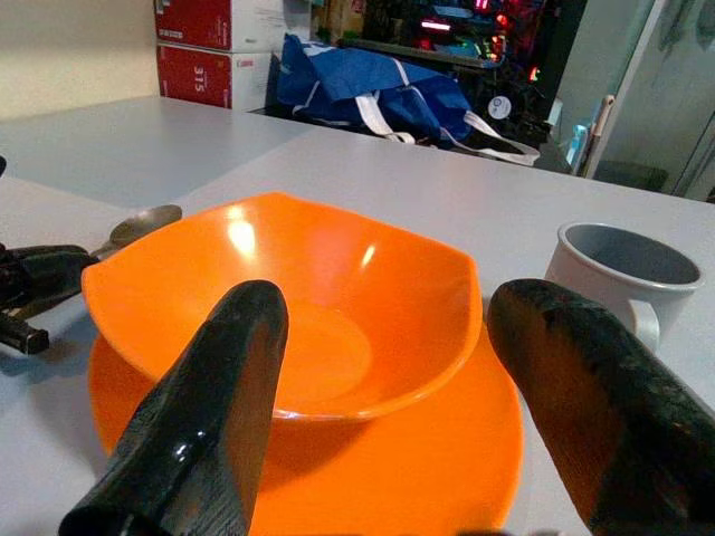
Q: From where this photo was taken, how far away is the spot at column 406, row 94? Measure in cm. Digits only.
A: 82.5
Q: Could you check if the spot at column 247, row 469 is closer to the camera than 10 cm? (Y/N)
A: Y
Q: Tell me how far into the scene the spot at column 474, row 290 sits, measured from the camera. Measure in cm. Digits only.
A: 23.5
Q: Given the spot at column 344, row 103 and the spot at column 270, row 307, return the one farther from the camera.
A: spot at column 344, row 103
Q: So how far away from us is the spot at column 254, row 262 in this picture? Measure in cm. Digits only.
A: 28.5
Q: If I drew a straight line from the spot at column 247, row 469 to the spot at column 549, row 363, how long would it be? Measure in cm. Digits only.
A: 5.4
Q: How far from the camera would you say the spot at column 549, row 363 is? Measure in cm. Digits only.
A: 7.9
